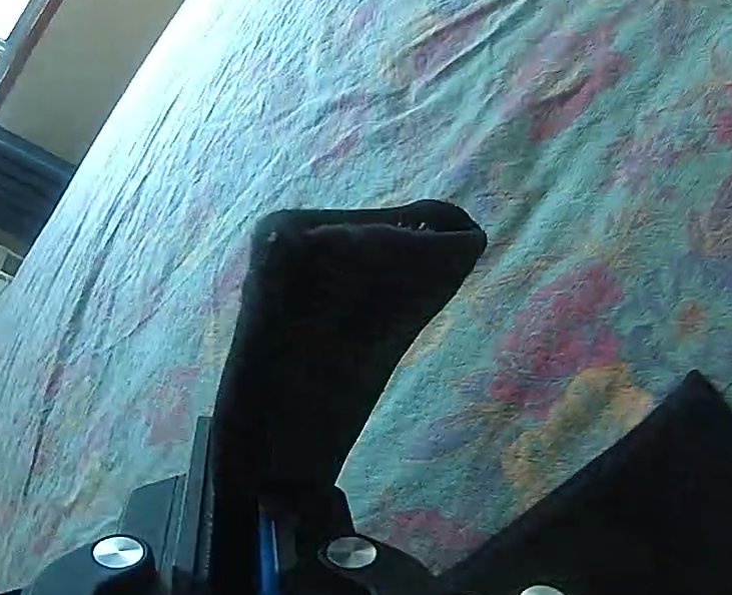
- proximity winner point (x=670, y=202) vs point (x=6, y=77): point (x=670, y=202)
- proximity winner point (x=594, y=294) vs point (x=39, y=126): point (x=594, y=294)
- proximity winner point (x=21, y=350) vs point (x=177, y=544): point (x=177, y=544)
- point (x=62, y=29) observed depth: 105.2 inches
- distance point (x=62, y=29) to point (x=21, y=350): 92.5 inches
